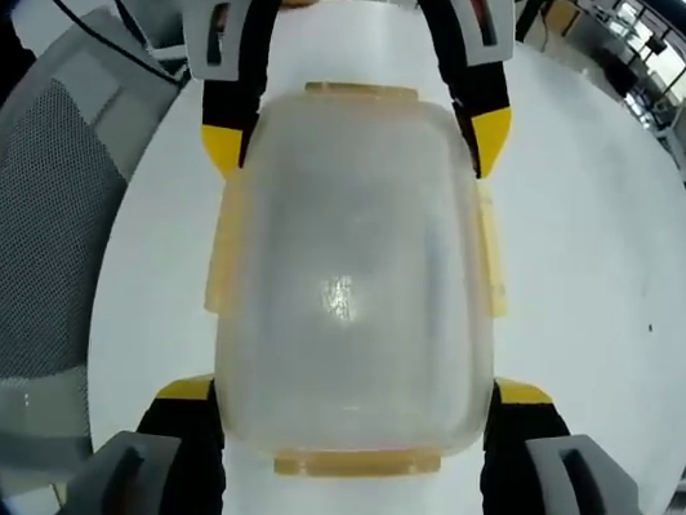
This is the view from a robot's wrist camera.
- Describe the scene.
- Black and grey gripper fingers with yellow tips surround a translucent plastic box with yellowish clips along its edges. It is over a white table with a curved edge. A grey mesh chair is on the left, and a room with bright windows shows in the top right.
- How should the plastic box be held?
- Grip it evenly from both sides with gentle pressure, so the plastic doesn't flex or slip.
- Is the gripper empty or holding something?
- Holding something
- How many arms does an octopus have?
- An octopus has eight arms.
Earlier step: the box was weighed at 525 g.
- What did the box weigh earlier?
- It weighed 525 g.
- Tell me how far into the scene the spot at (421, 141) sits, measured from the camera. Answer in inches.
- 5.5 inches
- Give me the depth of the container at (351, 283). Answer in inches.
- 4.7 inches
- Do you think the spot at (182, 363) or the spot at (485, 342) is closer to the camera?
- the spot at (485, 342)
